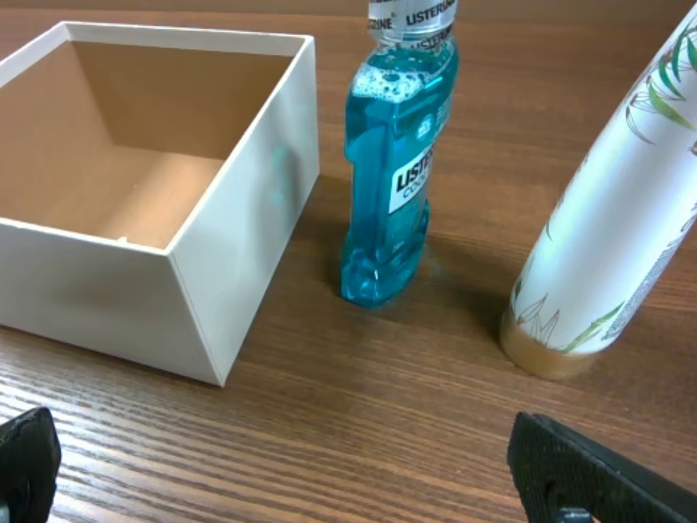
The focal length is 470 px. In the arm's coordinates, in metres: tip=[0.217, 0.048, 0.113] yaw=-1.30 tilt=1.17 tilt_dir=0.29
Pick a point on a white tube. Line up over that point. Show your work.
White tube: pixel (628, 205)
Going straight down, the gripper lands: below the image
Error right in the image: about 0.112 m
Error up in the image: about 0.084 m
Image right, in the arm's axes = (cos(yaw), sin(yaw)) = (cos(-1.30), sin(-1.30)) = (0.267, -0.964)
Image up, in the arm's axes = (-sin(yaw), cos(yaw)) = (0.964, 0.267)
Move = error right * image right + error up * image up = 0.112 * (0.267, -0.964) + 0.084 * (0.964, 0.267) = (0.111, -0.086) m
New position = tip + move = (0.217, 0.048) + (0.111, -0.086) = (0.328, -0.038) m
Length of the move = sqrt(0.111^2 + (-0.086)^2) = 0.140 m
Lined up to begin with (within 0.02 m)? 0.140 >= 0.02, so no
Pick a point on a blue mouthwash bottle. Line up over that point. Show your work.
Blue mouthwash bottle: pixel (398, 161)
Going straight down, the gripper lands: below the image
Error right in the image: about 0.040 m
Error up in the image: about 0.127 m
Image right, in the arm's axes = (cos(yaw), sin(yaw)) = (cos(-1.30), sin(-1.30)) = (0.267, -0.964)
Image up, in the arm's axes = (-sin(yaw), cos(yaw)) = (0.964, 0.267)
Move = error right * image right + error up * image up = 0.040 * (0.267, -0.964) + 0.127 * (0.964, 0.267) = (0.133, -0.005) m
New position = tip + move = (0.217, 0.048) + (0.133, -0.005) = (0.350, 0.043) m
Length of the move = sqrt(0.133^2 + (-0.005)^2) = 0.133 m
Lined up to begin with (within 0.02 m)? 0.133 >= 0.02, so no
